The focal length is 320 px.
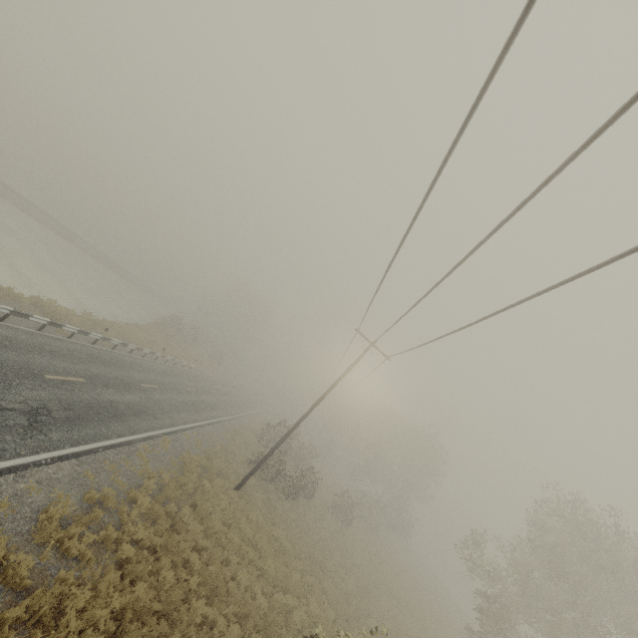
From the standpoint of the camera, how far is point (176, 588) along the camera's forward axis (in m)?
9.38

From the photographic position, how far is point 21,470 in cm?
867

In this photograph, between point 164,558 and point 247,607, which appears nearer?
point 164,558

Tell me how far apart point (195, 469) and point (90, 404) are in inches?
224

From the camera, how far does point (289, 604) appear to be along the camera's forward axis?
42.3 ft

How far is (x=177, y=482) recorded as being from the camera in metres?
13.9

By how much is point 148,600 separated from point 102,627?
1.66 metres

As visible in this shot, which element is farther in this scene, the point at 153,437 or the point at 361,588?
the point at 361,588

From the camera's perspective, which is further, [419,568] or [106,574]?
[419,568]

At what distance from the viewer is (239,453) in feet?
82.3

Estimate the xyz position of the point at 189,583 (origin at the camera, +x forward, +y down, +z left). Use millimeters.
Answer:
(9719, 8064, 3933)

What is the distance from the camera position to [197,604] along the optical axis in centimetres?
906

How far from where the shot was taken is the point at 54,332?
56.9ft

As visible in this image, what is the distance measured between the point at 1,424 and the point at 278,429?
935 inches

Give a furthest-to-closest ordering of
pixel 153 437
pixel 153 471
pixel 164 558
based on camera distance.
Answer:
1. pixel 153 437
2. pixel 153 471
3. pixel 164 558

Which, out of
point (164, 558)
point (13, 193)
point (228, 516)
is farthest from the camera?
point (13, 193)

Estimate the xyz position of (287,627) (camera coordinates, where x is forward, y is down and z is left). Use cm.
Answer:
(1173, 1134, 115)
